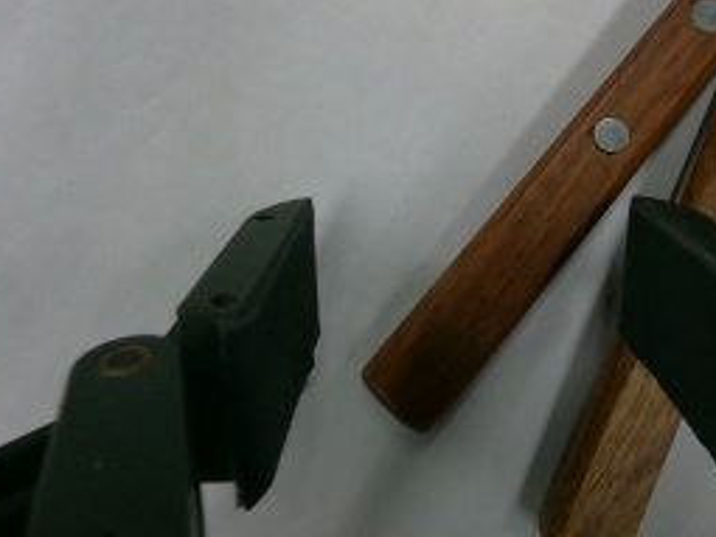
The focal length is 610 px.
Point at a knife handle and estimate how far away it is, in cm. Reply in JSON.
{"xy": [425, 364], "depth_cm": 10.8}
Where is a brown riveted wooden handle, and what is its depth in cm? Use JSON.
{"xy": [610, 462], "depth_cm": 11.0}
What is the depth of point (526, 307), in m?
0.11
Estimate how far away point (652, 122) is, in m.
0.11
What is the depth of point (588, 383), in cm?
11.8
